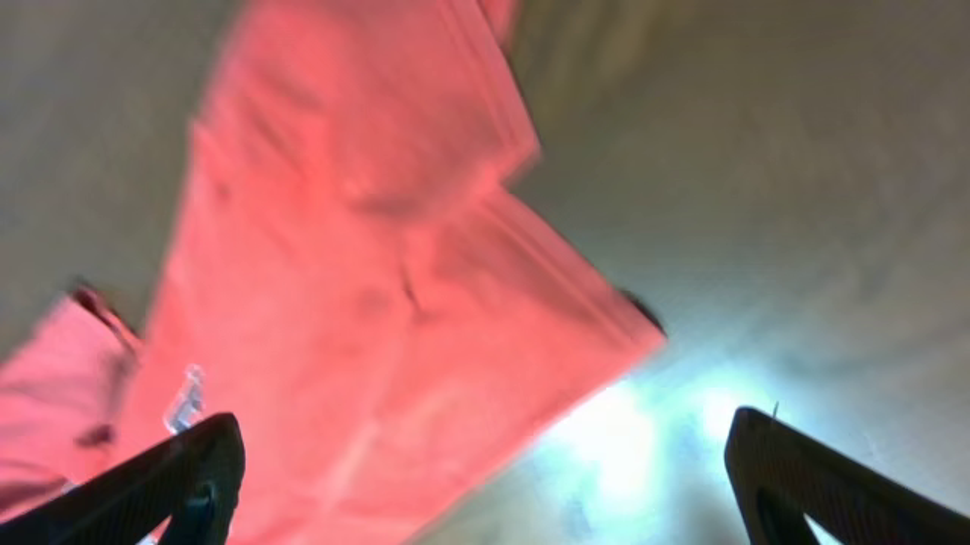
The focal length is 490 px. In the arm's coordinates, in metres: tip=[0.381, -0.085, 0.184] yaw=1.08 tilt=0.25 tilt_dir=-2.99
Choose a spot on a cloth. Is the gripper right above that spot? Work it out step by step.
Cloth: at (382, 317)
Going straight down, the gripper lands at: (533, 255)
Offset right in the picture ~ -0.092 m
Offset up in the picture ~ -0.044 m
Picture right, in the arm's axes = (cos(yaw), sin(yaw)) = (cos(1.08), sin(1.08)) = (0.471, 0.882)
Picture up, in the arm's axes = (-sin(yaw), cos(yaw)) = (-0.882, 0.471)
Move = offset right * picture right + offset up * picture up = -0.092 * (0.471, 0.882) + (-0.044) * (-0.882, 0.471) = (-0.005, -0.102) m
New position = tip + move = (0.381, -0.085) + (-0.005, -0.102) = (0.376, -0.187) m
Length of the move = sqrt((-0.005)**2 + (-0.102)**2) = 0.102 m
Lined up (within 0.02 m)? 0.102 >= 0.02, so no
